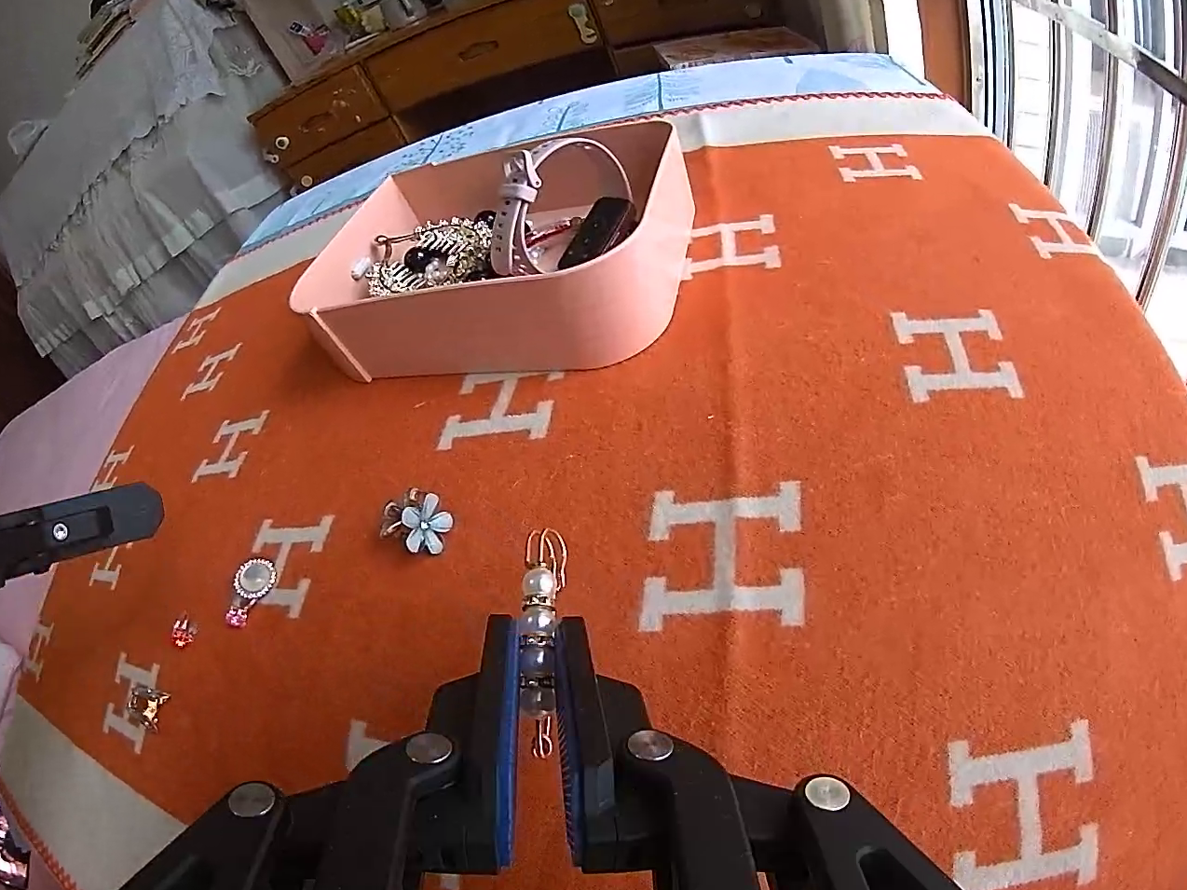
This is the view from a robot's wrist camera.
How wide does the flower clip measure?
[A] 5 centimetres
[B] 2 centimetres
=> B
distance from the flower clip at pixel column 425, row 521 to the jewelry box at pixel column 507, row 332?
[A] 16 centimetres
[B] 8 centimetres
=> B
